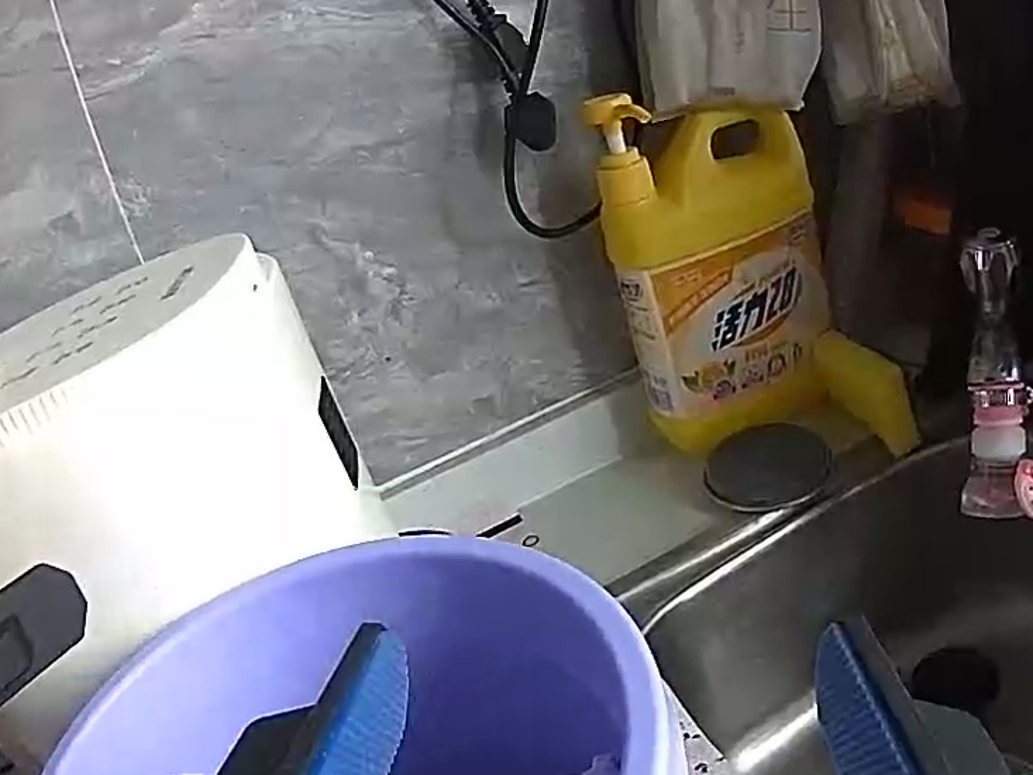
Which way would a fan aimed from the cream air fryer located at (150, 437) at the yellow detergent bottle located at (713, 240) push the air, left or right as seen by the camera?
Right.

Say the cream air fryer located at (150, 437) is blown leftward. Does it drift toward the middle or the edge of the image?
The edge.

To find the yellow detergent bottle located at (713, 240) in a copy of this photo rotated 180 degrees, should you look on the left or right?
Left.

